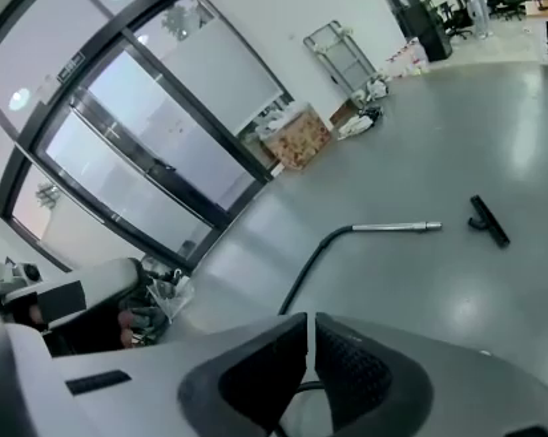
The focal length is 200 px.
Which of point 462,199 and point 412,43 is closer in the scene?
point 462,199

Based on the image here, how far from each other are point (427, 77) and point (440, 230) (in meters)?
2.10

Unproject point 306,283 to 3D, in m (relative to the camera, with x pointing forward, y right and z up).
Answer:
(1.126, 0.181, -0.379)

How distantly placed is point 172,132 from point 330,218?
6.177 ft

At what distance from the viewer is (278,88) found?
7.378 ft

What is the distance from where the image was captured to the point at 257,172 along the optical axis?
244.6 centimetres

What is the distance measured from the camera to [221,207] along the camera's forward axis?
8.098 feet

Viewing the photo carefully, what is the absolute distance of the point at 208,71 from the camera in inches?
76.51

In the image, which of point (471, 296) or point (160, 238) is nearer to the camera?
point (471, 296)

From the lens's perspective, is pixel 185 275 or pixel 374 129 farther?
pixel 185 275

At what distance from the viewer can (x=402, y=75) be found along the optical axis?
2.04 meters

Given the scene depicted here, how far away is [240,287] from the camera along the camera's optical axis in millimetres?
1578

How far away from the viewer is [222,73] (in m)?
2.00

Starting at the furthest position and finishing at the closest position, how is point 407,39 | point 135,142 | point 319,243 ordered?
point 407,39 → point 135,142 → point 319,243

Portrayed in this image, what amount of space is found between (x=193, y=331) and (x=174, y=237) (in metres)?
1.12

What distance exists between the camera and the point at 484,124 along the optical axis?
77.5cm

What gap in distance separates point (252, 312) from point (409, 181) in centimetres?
130.8

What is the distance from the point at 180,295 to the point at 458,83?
361.9 centimetres

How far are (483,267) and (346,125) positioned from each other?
70.94 inches

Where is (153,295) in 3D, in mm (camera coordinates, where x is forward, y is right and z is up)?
(1989, -1298, -804)

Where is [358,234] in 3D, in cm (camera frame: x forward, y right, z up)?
(107.7, 47.7, -9.3)

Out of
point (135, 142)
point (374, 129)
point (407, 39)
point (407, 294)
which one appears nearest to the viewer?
point (407, 294)

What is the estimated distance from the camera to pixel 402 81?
1916 millimetres
